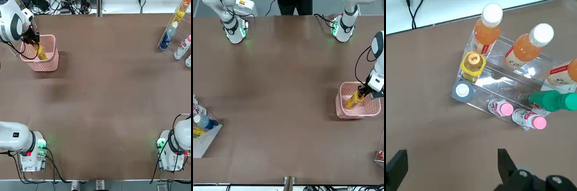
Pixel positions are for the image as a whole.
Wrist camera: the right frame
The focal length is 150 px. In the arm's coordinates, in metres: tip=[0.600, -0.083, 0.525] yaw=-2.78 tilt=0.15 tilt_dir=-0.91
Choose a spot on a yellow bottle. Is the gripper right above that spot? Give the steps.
Yellow bottle: at (472, 65)
Going straight down, the gripper lands at: (466, 112)
Offset right in the picture ~ 0.024 m
Offset up in the picture ~ 0.135 m
Picture right, in the arm's axes = (cos(yaw), sin(yaw)) = (cos(-2.78), sin(-2.78)) = (-0.935, -0.354)
Picture up, in the arm's axes = (-sin(yaw), cos(yaw)) = (0.354, -0.935)
Move = offset right * picture right + offset up * picture up = 0.024 * (-0.935, -0.354) + 0.135 * (0.354, -0.935) = (0.025, -0.135) m
Goal = tip + move = (0.600, -0.083) + (0.025, -0.135) = (0.625, -0.218) m
Length of the move = sqrt(0.025**2 + (-0.135)**2) = 0.137 m
Lined up (within 0.02 m)? 0.137 >= 0.02, so no
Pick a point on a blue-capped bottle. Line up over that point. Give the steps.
Blue-capped bottle: at (462, 90)
Going straight down, the gripper lands at: (466, 112)
Offset right in the picture ~ -0.005 m
Offset up in the picture ~ 0.079 m
Picture right, in the arm's axes = (cos(yaw), sin(yaw)) = (cos(-2.78), sin(-2.78)) = (-0.935, -0.354)
Picture up, in the arm's axes = (-sin(yaw), cos(yaw)) = (0.354, -0.935)
Move = offset right * picture right + offset up * picture up = -0.005 * (-0.935, -0.354) + 0.079 * (0.354, -0.935) = (0.033, -0.072) m
Goal = tip + move = (0.600, -0.083) + (0.033, -0.072) = (0.633, -0.155) m
Length of the move = sqrt(0.033**2 + (-0.072)**2) = 0.079 m
Lined up already (within 0.02 m)? 0.079 >= 0.02, so no
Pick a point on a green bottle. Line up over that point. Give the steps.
Green bottle: at (553, 100)
Going straight down, the gripper lands at: (466, 112)
Offset right in the picture ~ 0.250 m
Offset up in the picture ~ 0.050 m
Picture right, in the arm's axes = (cos(yaw), sin(yaw)) = (cos(-2.78), sin(-2.78)) = (-0.935, -0.354)
Picture up, in the arm's axes = (-sin(yaw), cos(yaw)) = (0.354, -0.935)
Move = offset right * picture right + offset up * picture up = 0.250 * (-0.935, -0.354) + 0.050 * (0.354, -0.935) = (-0.216, -0.135) m
Goal = tip + move = (0.600, -0.083) + (-0.216, -0.135) = (0.384, -0.218) m
Length of the move = sqrt((-0.216)**2 + (-0.135)**2) = 0.255 m
Lined up already (within 0.02 m)? 0.255 >= 0.02, so no
